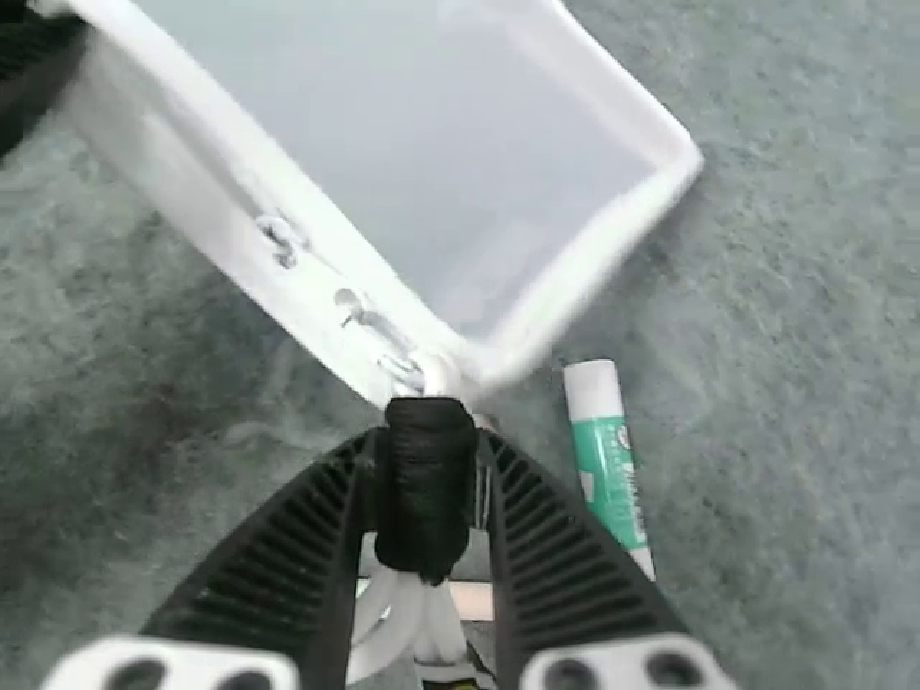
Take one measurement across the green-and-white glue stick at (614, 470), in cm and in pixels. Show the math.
True size: about 2.0 cm
Edges: (580, 478), (634, 467)
Size in the image = sqrt((634 - 580)^2 + (478 - 467)^2) = 55 px
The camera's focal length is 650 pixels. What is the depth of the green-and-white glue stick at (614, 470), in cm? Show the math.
Depth = focal length * true size / size in the image = 650 * 2.0 / 55 = 23.6 cm
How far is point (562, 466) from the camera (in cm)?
24.7
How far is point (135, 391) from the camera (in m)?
0.233
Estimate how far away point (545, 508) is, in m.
0.108
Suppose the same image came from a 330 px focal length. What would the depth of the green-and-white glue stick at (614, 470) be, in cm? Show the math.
Depth = focal length * true size / size in the image = 330 * 2.0 / 55 = 12.0 cm
